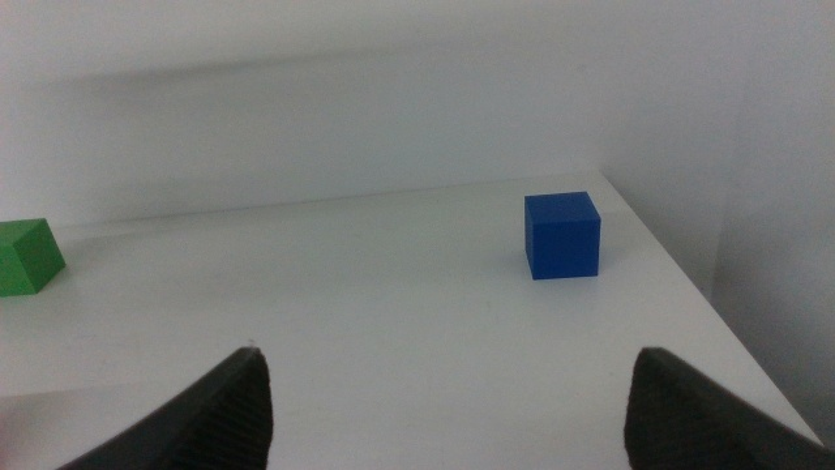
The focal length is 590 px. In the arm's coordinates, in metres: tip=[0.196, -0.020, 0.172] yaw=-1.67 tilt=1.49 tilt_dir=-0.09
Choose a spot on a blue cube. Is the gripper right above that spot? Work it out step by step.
Blue cube: pixel (562, 235)
Going straight down, the gripper lands: below the image
Offset right in the image ≈ 0.090 m
Offset up in the image ≈ 0.310 m
Image right, in the arm's axes = (cos(yaw), sin(yaw)) = (cos(-1.67), sin(-1.67)) = (-0.099, -0.995)
Image up, in the arm's axes = (-sin(yaw), cos(yaw)) = (0.995, -0.099)
Move = offset right * image right + offset up * image up = 0.090 * (-0.099, -0.995) + 0.310 * (0.995, -0.099) = (0.300, -0.120) m
Target = tip + move = (0.196, -0.020) + (0.300, -0.120) = (0.496, -0.140) m
Distance to move = sqrt(0.300^2 + (-0.120)^2) = 0.323 m
Lined up (within 0.02 m)? 0.323 >= 0.02, so no
